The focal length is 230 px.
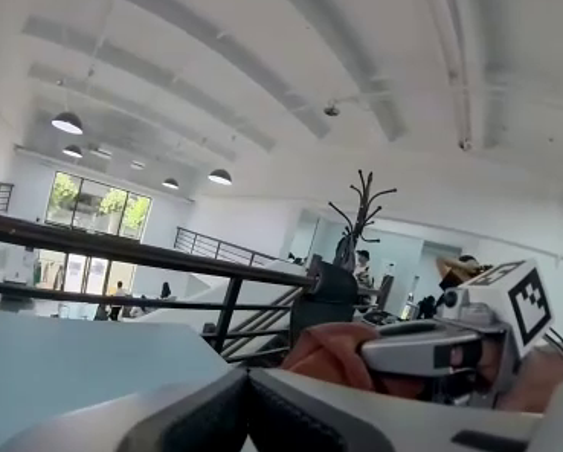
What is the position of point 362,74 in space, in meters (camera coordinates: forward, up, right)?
(2.870, 2.034, 1.125)

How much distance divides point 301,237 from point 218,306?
16.143ft

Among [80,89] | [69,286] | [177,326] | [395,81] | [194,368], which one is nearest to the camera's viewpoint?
[194,368]

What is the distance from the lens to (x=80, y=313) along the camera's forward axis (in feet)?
15.261

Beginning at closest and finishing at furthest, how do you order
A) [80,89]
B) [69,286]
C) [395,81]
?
[395,81], [80,89], [69,286]

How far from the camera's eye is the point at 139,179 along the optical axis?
6.198m

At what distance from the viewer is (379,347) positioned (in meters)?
0.169

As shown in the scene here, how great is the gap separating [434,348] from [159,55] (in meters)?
4.764

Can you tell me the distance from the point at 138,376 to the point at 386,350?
1.848 feet

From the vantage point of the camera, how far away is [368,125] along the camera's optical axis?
3991mm

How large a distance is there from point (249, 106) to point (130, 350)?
15.720ft

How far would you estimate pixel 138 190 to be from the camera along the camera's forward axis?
6465 millimetres

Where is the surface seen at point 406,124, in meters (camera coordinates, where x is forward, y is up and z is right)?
(3.627, 1.696, 2.091)

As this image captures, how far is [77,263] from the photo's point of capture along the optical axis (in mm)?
5582

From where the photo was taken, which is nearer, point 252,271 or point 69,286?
point 252,271

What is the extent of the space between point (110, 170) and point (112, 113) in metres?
1.786

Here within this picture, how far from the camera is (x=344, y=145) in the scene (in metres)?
4.739

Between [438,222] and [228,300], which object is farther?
[438,222]

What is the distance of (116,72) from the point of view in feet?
10.836

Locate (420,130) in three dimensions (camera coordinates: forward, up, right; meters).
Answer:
(3.590, 1.600, 2.315)

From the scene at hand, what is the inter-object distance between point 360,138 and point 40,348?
5.057m

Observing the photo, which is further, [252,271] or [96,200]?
[96,200]

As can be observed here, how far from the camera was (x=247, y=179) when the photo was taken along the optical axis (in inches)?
238.78
